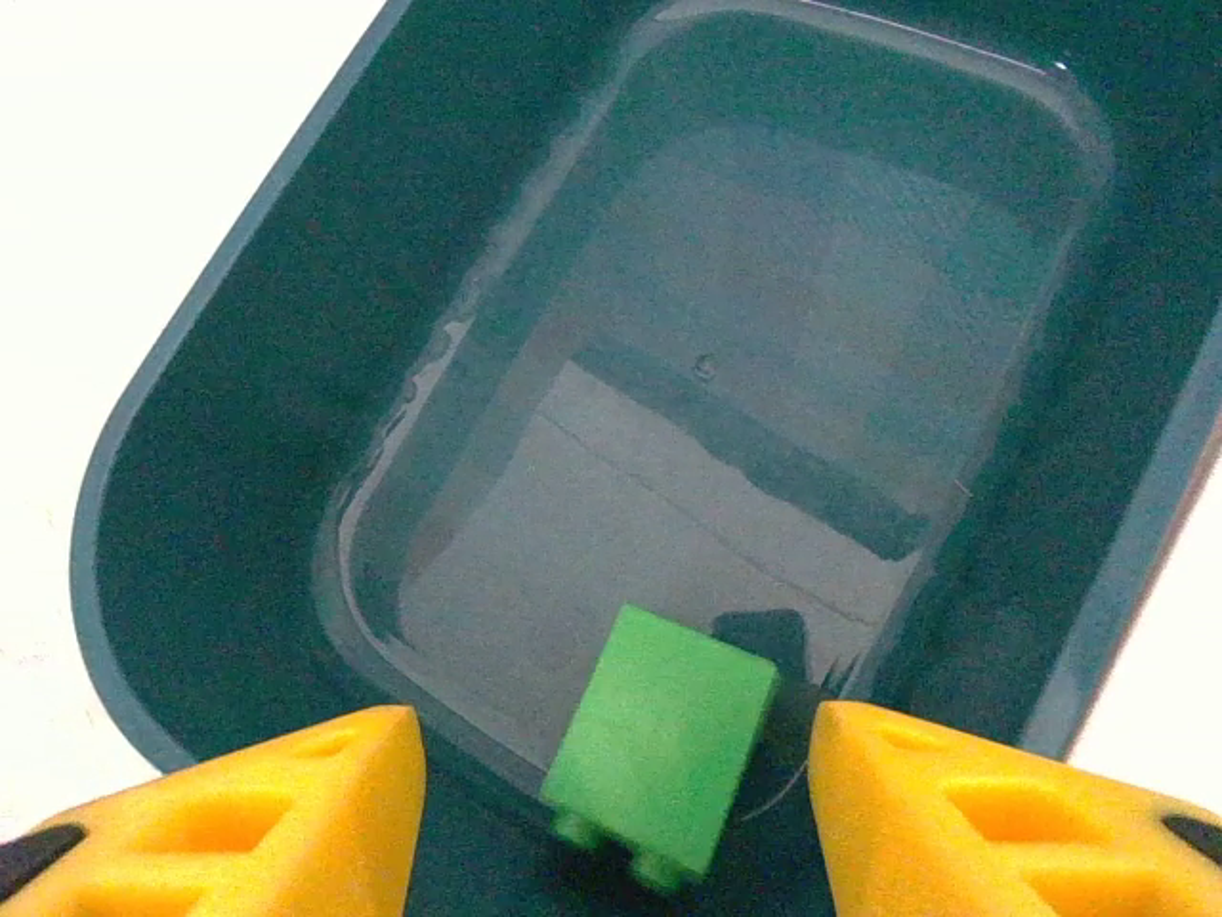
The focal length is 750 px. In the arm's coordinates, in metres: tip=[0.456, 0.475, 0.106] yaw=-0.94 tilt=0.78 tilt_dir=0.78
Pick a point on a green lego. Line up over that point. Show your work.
Green lego: pixel (663, 742)
Going straight down, the gripper lands at: (650, 730)
Error right in the image ≈ 0.002 m
Error up in the image ≈ -0.002 m
Image right, in the arm's axes = (cos(yaw), sin(yaw)) = (cos(-0.94), sin(-0.94)) = (0.590, -0.808)
Image up, in the arm's axes = (-sin(yaw), cos(yaw)) = (0.808, 0.590)
Move = error right · image right + error up · image up = 0.002 · (0.590, -0.808) + (-0.002) · (0.808, 0.590) = (0.000, -0.003) m
New position = tip + move = (0.456, 0.475) + (0.000, -0.003) = (0.456, 0.472) m
Distance to move = √(0.000² + (-0.003)²) = 0.003 m
Lined up before the move (within 0.02 m)? 0.003 < 0.02, so yes
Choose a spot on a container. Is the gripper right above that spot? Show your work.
Container: pixel (230, 421)
Going straight down, the gripper lands at: (650, 730)
Error right in the image ≈ -0.085 m
Error up in the image ≈ 0.061 m
Image right, in the arm's axes = (cos(yaw), sin(yaw)) = (cos(-0.94), sin(-0.94)) = (0.590, -0.808)
Image up, in the arm's axes = (-sin(yaw), cos(yaw)) = (0.808, 0.590)
Move = error right · image right + error up · image up = -0.085 · (0.590, -0.808) + 0.061 · (0.808, 0.590) = (-0.001, 0.105) m
New position = tip + move = (0.456, 0.475) + (-0.001, 0.105) = (0.455, 0.580) m
Distance to move = √((-0.001)² + 0.105²) = 0.105 m
Lined up (within 0.02 m)? 0.105 ≥ 0.02, so no
